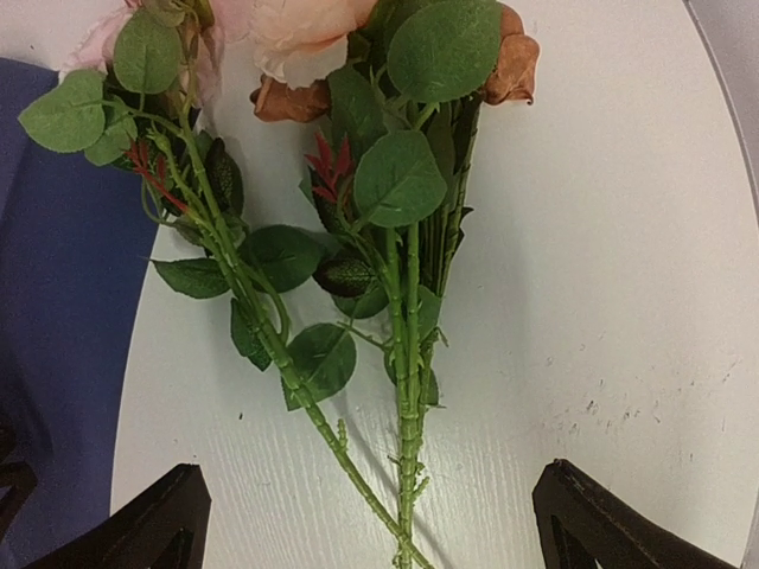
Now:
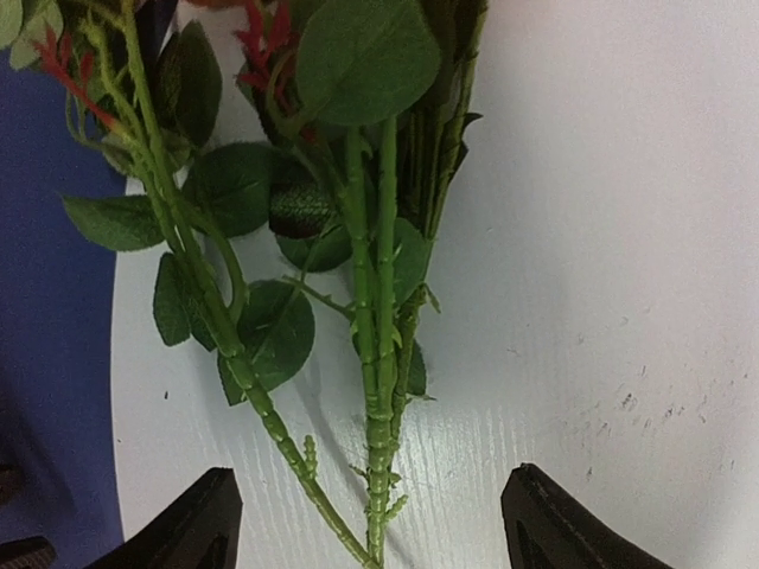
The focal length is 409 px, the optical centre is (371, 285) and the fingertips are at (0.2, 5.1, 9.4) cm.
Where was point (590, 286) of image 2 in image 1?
[555, 323]
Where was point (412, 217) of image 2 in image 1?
[427, 283]
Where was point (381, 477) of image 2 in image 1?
[410, 462]
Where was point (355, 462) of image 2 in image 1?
[387, 458]
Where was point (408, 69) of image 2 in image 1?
[426, 193]
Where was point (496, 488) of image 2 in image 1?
[494, 477]
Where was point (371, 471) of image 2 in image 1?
[402, 458]
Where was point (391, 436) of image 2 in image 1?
[417, 431]
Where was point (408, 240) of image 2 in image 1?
[426, 298]
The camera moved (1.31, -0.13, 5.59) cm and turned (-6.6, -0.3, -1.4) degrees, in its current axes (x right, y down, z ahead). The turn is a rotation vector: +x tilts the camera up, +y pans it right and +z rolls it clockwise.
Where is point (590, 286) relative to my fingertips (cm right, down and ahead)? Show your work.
In image 1: (555, 323)
Lens distortion: too large to triangulate
Depth by eye ≈ 12.9 cm
Right of the camera ≈ 7.6 cm
Down from the camera ≈ 0.0 cm
Offset = (right, down, depth) − fingertips = (7.6, 0.0, 12.9) − (0.2, 5.1, 9.4) = (7.4, -5.1, 3.5) cm
Between the fingers? no
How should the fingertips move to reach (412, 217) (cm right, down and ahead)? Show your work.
In image 1: (427, 283)
Lens distortion: small
Corrected for the turn = (427, 283) rotated by (6.6, 0.3, 1.4) degrees = (430, 237)
Disparity in y = 237 − 217 = 20 px
Pixels from centre = 237 − 285 = -48 px
Depth = (focal length × move down − pixels from centre × move ahead) ÷ disparity = (409 × (-0.13) − (-48) × 5.59) ÷ 20 = (-53.17 − (-268.32)) ÷ 20 = 215.15 ÷ 20 = 10.8 cm
Right of the camera = (x − centre x) × depth ÷ focal length = (412 − 371) × 10.8 ÷ 409 = 1.1 cm
Down from the camera = (y − centre y) × depth ÷ focal length = (217 − 285) × 10.8 ÷ 409 = -1.8 cm
Offset = (right, down, depth) − fingertips = (1.1, -1.8, 10.8) − (0.2, 5.1, 9.4) = (0.9, -6.9, 1.4) cm
Between the fingers? no
